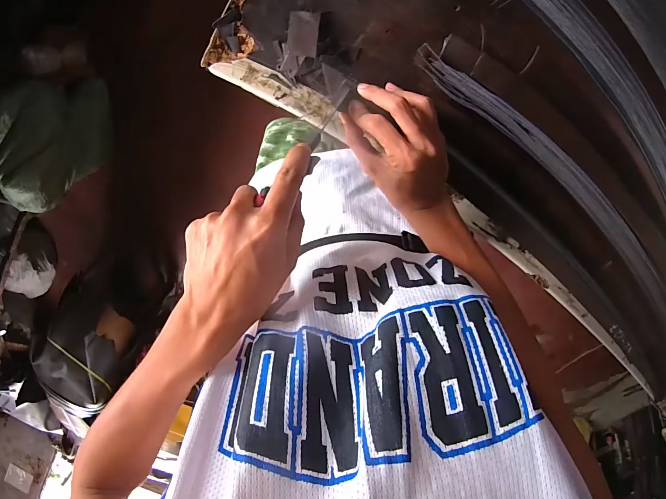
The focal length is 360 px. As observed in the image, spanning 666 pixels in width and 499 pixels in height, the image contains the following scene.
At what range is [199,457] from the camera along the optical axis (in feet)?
0.59

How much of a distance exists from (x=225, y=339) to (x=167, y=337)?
4.6cm

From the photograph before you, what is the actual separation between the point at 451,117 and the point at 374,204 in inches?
5.28

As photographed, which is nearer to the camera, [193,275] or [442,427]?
[442,427]

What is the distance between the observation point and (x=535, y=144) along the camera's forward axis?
33.9cm

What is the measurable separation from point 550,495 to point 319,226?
0.33m

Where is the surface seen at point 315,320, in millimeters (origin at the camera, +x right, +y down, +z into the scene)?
(-12, 51, 256)

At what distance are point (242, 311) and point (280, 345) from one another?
0.04m

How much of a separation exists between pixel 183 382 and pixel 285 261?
0.12 meters

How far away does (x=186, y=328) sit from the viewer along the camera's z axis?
238 millimetres

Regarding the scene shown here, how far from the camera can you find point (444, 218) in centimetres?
34.9

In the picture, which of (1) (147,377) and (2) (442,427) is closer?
(2) (442,427)

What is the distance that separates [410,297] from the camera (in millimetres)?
251

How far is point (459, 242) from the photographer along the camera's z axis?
0.34 metres

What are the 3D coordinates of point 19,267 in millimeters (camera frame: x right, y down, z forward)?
(-1772, 77, 1467)

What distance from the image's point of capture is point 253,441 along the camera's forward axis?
0.17m

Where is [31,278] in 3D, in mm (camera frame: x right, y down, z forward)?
(-1732, 149, 1535)

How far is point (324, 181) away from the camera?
0.46m

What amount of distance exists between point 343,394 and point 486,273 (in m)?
0.20

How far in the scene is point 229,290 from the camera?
23.4 cm
